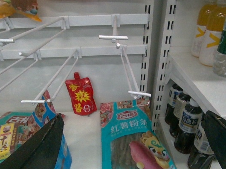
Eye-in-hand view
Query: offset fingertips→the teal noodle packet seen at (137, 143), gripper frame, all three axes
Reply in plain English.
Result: 2.0 inches to the right, 12.9 inches down and 10.3 inches forward in the gripper frame.
